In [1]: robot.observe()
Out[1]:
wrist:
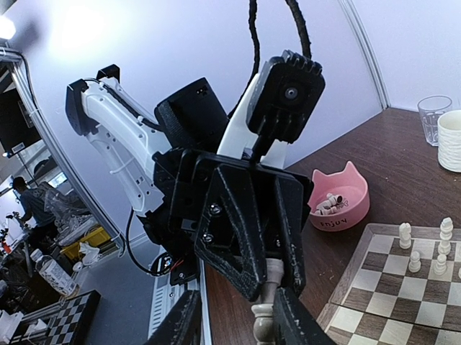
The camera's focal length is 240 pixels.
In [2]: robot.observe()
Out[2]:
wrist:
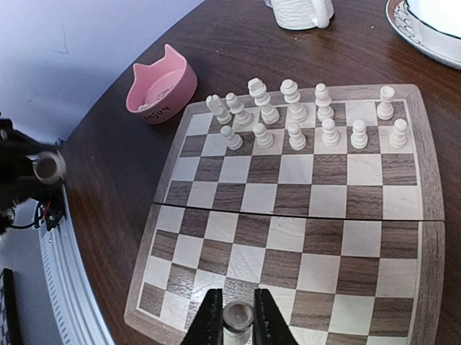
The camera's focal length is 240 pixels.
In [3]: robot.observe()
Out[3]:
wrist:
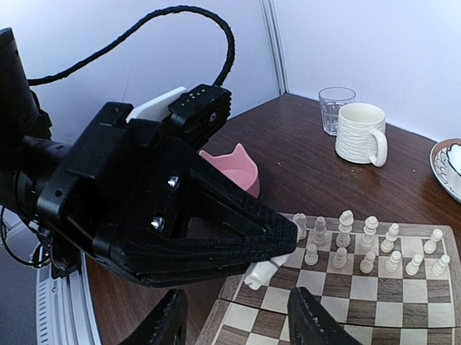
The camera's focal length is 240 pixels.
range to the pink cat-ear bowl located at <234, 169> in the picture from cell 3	47.1 cm
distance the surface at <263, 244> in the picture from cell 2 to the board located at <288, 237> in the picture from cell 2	2.2 cm
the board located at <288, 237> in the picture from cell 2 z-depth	19.0 cm
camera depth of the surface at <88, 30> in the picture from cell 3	43.8 cm
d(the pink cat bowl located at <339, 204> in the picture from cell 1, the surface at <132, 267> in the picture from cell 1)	53.9 cm
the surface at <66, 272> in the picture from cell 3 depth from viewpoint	33.8 cm
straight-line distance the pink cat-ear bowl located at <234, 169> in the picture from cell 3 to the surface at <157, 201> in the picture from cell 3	37.4 cm
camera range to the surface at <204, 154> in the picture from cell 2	26.8 cm
